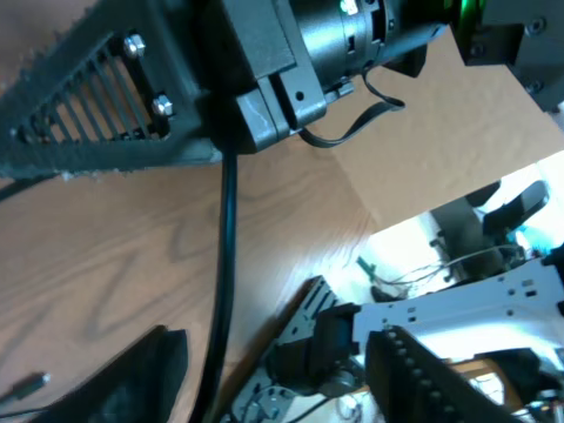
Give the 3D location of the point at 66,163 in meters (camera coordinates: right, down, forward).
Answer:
(-0.072, -0.016, 0.125)

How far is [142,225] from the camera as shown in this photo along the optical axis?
471 millimetres

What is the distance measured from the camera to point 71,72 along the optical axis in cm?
12.0

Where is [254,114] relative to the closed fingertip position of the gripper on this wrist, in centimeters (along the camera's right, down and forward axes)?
(-0.7, -6.5, 2.6)

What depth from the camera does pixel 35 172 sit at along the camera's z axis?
0.405 feet

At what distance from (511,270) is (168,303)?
0.36m

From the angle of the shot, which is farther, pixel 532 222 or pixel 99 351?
pixel 532 222

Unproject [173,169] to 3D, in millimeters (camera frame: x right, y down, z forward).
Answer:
(-156, -60, 546)

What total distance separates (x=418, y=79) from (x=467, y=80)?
0.09 m

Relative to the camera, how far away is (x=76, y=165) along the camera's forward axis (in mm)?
126

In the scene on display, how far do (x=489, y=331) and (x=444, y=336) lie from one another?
38mm

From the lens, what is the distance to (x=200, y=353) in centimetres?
45.6

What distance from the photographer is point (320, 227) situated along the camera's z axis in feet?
2.55

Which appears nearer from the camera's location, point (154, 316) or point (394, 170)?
point (154, 316)

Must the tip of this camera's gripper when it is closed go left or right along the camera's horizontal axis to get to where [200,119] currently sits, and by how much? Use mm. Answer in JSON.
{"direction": "left", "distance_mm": 26}

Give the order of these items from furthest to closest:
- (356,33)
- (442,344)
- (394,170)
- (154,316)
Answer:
(394,170), (154,316), (442,344), (356,33)

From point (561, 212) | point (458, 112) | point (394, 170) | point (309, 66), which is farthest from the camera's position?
point (561, 212)

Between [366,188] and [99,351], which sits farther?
[366,188]

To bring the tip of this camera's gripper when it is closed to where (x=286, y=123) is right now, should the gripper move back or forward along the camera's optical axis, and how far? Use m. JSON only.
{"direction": "forward", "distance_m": 0.030}

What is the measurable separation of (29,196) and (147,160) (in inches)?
12.95

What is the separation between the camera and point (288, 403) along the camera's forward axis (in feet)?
1.63

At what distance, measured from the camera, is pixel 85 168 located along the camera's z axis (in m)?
0.13

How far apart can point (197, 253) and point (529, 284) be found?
37.7cm

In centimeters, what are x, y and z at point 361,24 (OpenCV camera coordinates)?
(3.2, -7.5, 15.3)

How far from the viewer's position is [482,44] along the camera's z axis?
0.16m

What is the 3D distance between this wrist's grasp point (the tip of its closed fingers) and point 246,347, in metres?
0.44
